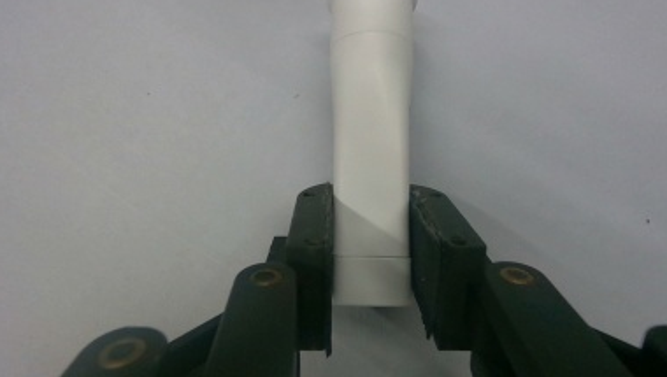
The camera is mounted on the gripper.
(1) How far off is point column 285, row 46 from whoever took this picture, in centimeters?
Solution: 13.2
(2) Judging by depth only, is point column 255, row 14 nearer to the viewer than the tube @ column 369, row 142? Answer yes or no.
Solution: no
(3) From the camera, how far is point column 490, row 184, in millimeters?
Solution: 113
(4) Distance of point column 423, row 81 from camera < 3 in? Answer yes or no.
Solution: no
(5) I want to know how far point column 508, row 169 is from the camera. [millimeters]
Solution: 114
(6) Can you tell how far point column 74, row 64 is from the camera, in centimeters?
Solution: 13.9
